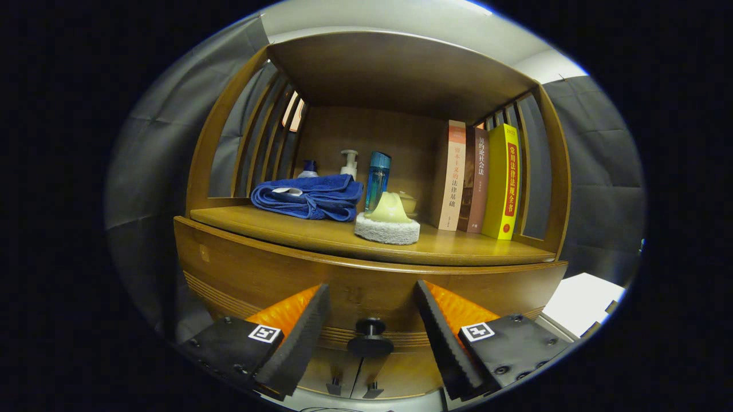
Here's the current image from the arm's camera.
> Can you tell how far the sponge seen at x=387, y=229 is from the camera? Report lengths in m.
around 0.207 metres
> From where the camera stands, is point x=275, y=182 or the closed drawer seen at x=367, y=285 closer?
the closed drawer seen at x=367, y=285
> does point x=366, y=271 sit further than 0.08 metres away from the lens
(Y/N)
Y
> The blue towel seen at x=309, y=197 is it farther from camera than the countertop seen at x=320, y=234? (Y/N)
Y
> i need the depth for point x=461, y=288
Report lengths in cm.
around 15.6 centimetres
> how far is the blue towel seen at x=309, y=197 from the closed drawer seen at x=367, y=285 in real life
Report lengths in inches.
around 7.6 inches
